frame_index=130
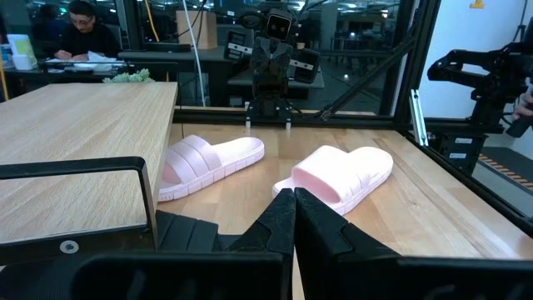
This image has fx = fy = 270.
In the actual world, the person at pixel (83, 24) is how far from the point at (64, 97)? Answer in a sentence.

The distance from the person at pixel (83, 24) to the point at (64, 97) is 2625 mm.

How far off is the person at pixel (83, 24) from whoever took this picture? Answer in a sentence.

The photo places the person at pixel (83, 24) at a depth of 2340 mm.

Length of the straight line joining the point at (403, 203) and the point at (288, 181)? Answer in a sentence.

The vector from the point at (403, 203) to the point at (288, 181) has a length of 180 mm.

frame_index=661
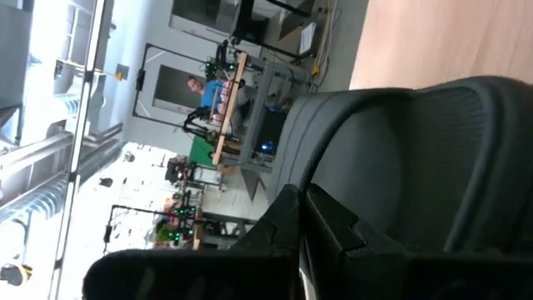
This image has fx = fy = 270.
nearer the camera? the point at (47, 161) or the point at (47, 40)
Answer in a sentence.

The point at (47, 161) and the point at (47, 40) differ in depth, and the closer of them is the point at (47, 40).

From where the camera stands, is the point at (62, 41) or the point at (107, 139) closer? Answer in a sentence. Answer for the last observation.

Of the point at (62, 41) and the point at (107, 139), nearest the camera position is the point at (62, 41).

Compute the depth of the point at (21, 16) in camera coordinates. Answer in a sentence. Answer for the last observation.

From where the picture was taken, the point at (21, 16) is about 2223 mm away.

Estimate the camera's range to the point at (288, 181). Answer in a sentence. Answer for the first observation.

From the look of it, the point at (288, 181) is 411 mm from the camera.

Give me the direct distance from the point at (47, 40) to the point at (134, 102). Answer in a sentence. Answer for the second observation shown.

The segment joining the point at (47, 40) and the point at (134, 102) has a length of 1261 mm.

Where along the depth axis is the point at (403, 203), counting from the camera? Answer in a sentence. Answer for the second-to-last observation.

The point at (403, 203) appears at a camera distance of 412 mm.

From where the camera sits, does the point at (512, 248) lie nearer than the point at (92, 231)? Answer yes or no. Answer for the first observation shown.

no

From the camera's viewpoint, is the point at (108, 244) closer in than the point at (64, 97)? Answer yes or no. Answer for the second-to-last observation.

yes

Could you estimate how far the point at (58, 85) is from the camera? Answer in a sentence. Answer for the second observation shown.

The distance from the camera to the point at (58, 85) is 3276 mm.

